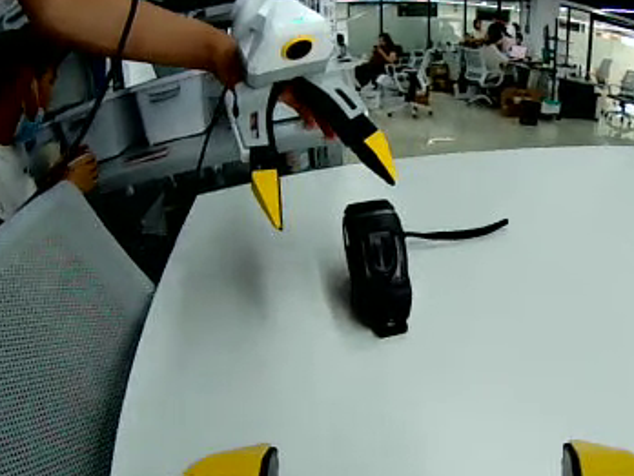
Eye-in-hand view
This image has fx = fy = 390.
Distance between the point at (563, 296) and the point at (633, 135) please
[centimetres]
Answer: 464.7
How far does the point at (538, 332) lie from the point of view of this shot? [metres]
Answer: 0.262
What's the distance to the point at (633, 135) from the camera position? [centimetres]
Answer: 324.7
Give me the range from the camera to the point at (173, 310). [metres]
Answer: 0.371
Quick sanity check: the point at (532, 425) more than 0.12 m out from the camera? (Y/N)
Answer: Y
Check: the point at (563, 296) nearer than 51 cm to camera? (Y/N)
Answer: Y
